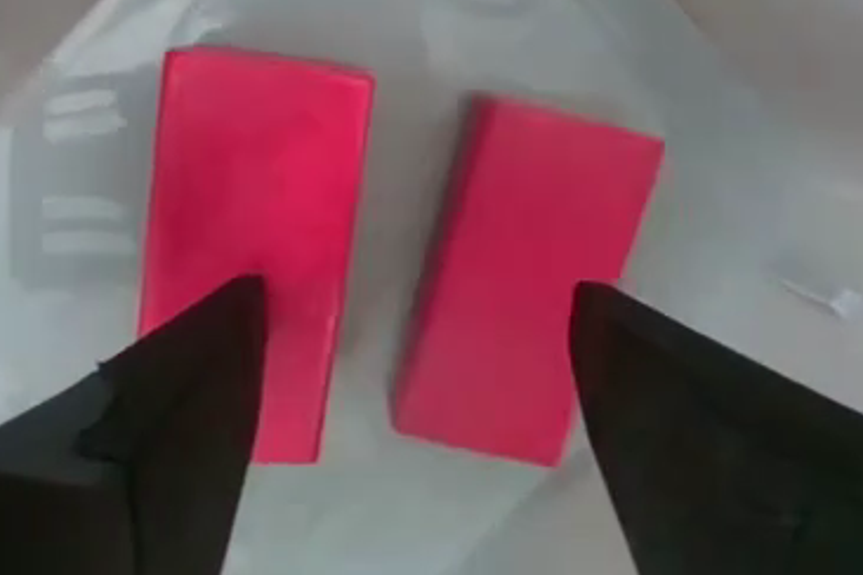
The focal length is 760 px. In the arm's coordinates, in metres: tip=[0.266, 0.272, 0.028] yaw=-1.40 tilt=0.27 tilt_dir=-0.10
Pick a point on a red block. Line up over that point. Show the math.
Red block: pixel (262, 114)
Going straight down, the gripper lands at: (387, 257)
Gap right in the image ~ -0.023 m
Gap up in the image ~ 0.028 m
Image right, in the arm's axes = (cos(yaw), sin(yaw)) = (cos(-1.40), sin(-1.40)) = (0.170, -0.985)
Image up, in the arm's axes = (-sin(yaw), cos(yaw)) = (0.985, 0.170)
Move = gap right * image right + gap up * image up = -0.023 * (0.170, -0.985) + 0.028 * (0.985, 0.170) = (0.024, 0.027) m
New position = tip + move = (0.266, 0.272) + (0.024, 0.027) = (0.290, 0.299) m
Length of the move = sqrt(0.024**2 + 0.027**2) = 0.036 m
Lined up before moving (within 0.02 m)? 0.036 >= 0.02, so no
